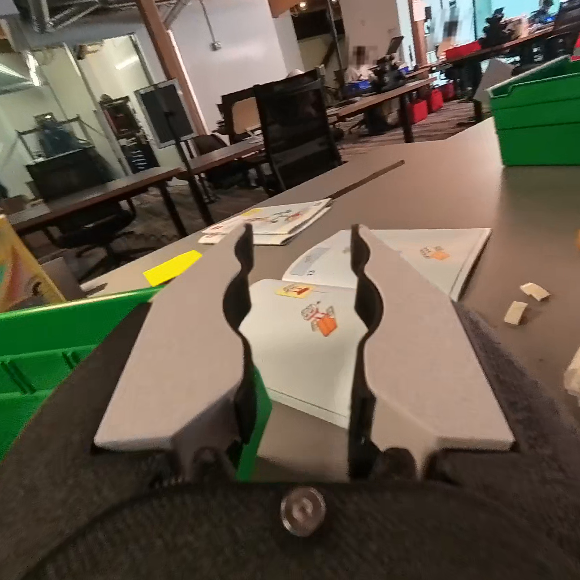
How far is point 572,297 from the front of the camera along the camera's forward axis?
8.94 inches

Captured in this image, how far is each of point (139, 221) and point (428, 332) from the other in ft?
17.196

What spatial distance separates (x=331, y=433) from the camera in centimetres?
20.0

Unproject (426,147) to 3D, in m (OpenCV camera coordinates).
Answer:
(0.276, -0.291, 0.697)

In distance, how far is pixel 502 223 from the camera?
337mm

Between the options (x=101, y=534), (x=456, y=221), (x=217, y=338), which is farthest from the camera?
(x=456, y=221)

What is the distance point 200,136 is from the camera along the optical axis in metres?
4.788

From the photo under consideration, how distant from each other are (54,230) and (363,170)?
119.19 inches

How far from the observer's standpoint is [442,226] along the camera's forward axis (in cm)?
37.1

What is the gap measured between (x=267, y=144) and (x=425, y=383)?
219.3 centimetres

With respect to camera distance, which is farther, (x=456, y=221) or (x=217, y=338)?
(x=456, y=221)

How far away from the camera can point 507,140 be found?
0.442 metres

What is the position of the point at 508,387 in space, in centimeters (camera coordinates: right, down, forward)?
(4.4, 1.9, 7.2)

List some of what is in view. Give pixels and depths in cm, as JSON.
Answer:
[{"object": "grey table", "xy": [412, 188], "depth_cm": 50.5}, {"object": "open instruction booklet", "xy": [296, 341], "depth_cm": 25.8}]

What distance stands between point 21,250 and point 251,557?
13.90 inches

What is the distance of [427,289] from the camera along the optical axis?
0.319ft

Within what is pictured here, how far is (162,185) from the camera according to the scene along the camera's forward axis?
8.288 feet
